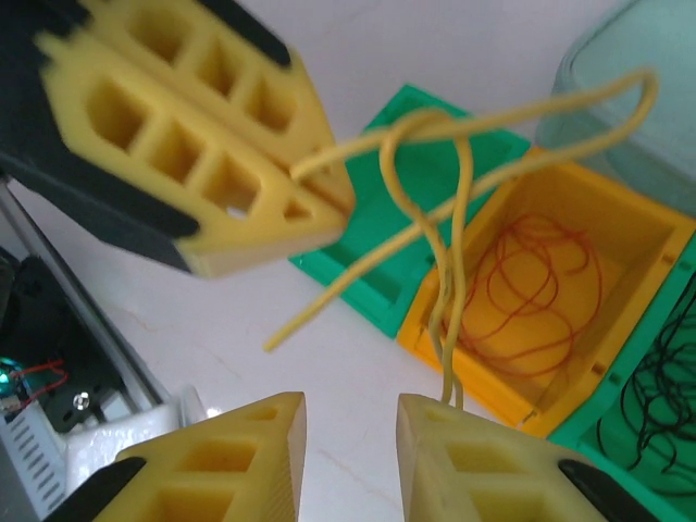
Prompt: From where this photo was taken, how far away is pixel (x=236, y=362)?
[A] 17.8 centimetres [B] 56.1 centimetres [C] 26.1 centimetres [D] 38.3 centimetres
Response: D

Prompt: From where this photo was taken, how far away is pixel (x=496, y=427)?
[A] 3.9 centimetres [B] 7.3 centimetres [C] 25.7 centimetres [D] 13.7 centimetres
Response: B

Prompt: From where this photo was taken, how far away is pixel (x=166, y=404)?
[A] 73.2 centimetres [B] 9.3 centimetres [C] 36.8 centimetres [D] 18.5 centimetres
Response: C

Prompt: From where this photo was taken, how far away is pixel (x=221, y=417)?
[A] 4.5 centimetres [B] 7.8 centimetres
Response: B

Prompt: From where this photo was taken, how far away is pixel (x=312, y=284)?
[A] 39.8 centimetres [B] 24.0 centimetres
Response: A

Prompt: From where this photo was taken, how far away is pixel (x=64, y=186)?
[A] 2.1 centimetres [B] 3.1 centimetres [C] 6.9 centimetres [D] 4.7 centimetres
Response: C

